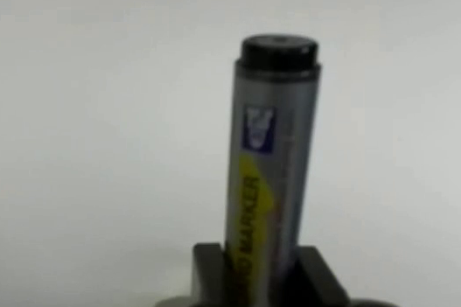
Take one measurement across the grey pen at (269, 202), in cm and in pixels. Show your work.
True size: about 1.7 cm
Endpoints: (227, 197), (301, 206)
Size in the image = sqrt((301 - 227)^2 + (206 - 197)^2) = 75 px
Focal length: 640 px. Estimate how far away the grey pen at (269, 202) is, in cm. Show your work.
Distance = focal length * true size / size in the image = 640 * 1.7 / 75 = 14.5 cm
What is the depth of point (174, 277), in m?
0.397
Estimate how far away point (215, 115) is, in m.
0.392
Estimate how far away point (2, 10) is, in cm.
37.0
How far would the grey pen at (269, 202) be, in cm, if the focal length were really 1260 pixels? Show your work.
Distance = focal length * true size / size in the image = 1260 * 1.7 / 75 = 28.6 cm
